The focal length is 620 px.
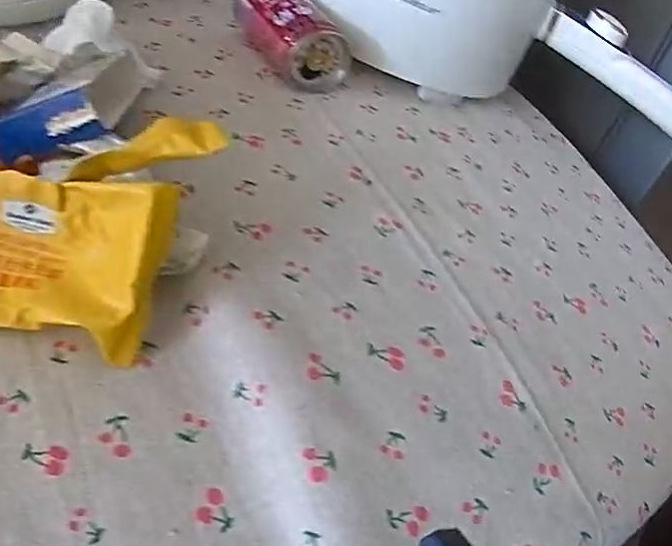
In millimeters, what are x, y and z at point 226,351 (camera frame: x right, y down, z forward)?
(-45, 32, 246)

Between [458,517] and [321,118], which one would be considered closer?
[458,517]

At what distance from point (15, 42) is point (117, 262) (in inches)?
7.93

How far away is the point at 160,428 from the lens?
22.1 centimetres

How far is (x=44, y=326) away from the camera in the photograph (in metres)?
0.23

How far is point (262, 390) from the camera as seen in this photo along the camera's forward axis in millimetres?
236

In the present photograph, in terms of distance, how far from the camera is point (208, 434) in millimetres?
228

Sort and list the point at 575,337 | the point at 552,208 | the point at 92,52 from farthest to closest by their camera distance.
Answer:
1. the point at 552,208
2. the point at 575,337
3. the point at 92,52

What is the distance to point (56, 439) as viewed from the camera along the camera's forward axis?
0.666ft

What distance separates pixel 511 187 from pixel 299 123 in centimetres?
15.4

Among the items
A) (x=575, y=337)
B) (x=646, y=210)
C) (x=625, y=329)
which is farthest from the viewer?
(x=646, y=210)

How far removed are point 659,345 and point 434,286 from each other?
17.7cm

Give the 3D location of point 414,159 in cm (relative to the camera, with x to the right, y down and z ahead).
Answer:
(5.3, -7.3, 39.0)

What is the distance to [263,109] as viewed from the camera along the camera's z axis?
1.214 ft

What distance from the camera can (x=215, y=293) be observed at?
25.8cm

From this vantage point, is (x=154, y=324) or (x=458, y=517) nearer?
(x=458, y=517)

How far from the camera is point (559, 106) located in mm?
644

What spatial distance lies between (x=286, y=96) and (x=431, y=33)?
119 mm

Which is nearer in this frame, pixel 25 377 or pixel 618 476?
pixel 25 377

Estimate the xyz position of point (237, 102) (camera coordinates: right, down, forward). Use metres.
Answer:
(-0.056, -0.105, 0.365)

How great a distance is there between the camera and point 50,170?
0.817 feet

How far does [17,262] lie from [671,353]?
1.263 feet

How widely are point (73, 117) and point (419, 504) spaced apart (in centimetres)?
21.2
